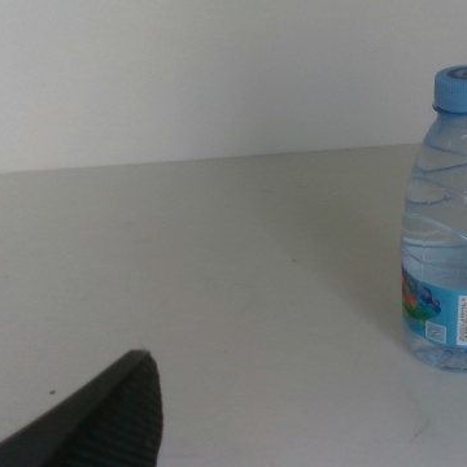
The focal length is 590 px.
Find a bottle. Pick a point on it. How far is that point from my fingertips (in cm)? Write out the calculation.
Where the fingertips would meet: at (339, 389), depth ≈ 11.9 cm
Bottle: at (465, 222), depth ≈ 29.7 cm
Ahead = object depth - fingertip depth = 29.7 - 11.9 = 17.8 cm
Right of the fingertips ≈ 7.3 cm
Down from the fingertips ≈ -3.7 cm
Straight-line distance = √(ahead² + right² + down²) = √(17.8² + 7.3² + (-3.7)²) = 19.6 cm
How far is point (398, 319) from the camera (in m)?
0.392
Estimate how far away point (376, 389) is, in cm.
34.0
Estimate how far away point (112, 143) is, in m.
0.632
